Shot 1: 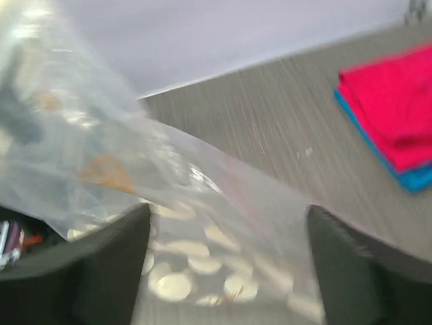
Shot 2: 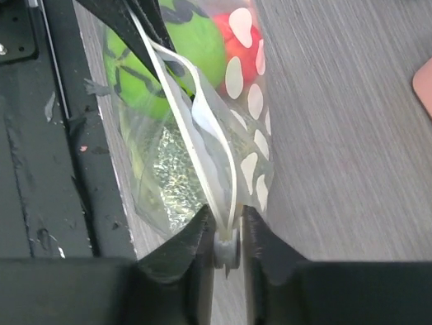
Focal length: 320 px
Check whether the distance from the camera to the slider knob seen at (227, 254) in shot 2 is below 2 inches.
No.
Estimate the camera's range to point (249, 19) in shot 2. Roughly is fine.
9 inches.
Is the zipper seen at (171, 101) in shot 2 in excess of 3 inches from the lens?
Yes.
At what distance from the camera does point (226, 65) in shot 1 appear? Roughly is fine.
28 inches.
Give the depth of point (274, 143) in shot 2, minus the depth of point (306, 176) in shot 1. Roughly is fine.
-3 inches.
